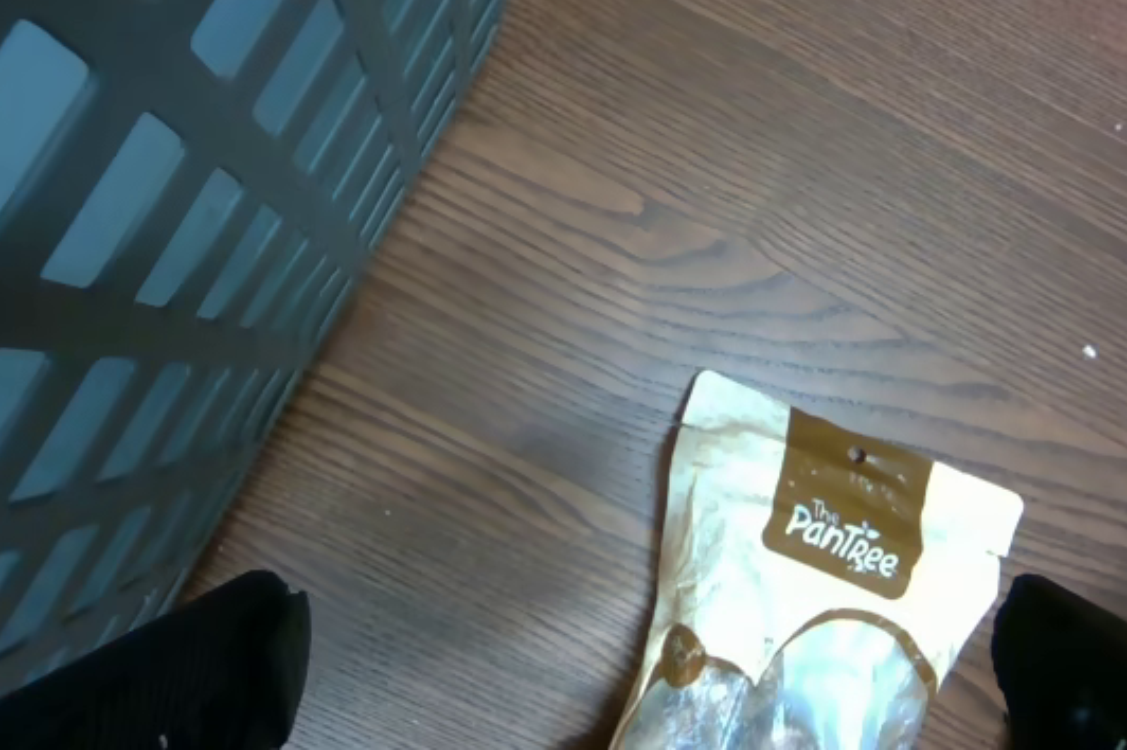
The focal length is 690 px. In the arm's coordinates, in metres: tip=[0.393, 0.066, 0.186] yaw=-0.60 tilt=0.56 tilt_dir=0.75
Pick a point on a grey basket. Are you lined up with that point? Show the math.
Grey basket: at (193, 126)
Where the gripper would land: (563, 491)
Error right in the image ≈ -0.069 m
Error up in the image ≈ 0.075 m
Image right, in the arm's axes = (cos(yaw), sin(yaw)) = (cos(-0.60), sin(-0.60)) = (0.825, -0.565)
Image up, in the arm's axes = (-sin(yaw), cos(yaw)) = (0.565, 0.825)
Move = error right × image right + error up × image up = -0.069 × (0.825, -0.565) + 0.075 × (0.565, 0.825) = (-0.015, 0.101) m
Target = tip + move = (0.393, 0.066) + (-0.015, 0.101) = (0.378, 0.167) m
Distance to move = √((-0.015)² + 0.101²) = 0.102 m
Lined up (within 0.02 m)? 0.102 ≥ 0.02, so no
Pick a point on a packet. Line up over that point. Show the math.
Packet: at (839, 539)
Where the gripper would land: (563, 491)
Error right in the image ≈ 0.111 m
Error up in the image ≈ -0.017 m
Image right, in the arm's axes = (cos(yaw), sin(yaw)) = (cos(-0.60), sin(-0.60)) = (0.825, -0.565)
Image up, in the arm's axes = (-sin(yaw), cos(yaw)) = (0.565, 0.825)
Move = error right × image right + error up × image up = 0.111 × (0.825, -0.565) + (-0.017) × (0.565, 0.825) = (0.082, -0.077) m
Target = tip + move = (0.393, 0.066) + (0.082, -0.077) = (0.475, -0.011) m
Distance to move = √(0.082² + (-0.077)²) = 0.112 m
Lined up before moving (within 0.02 m)? 0.112 ≥ 0.02, so no
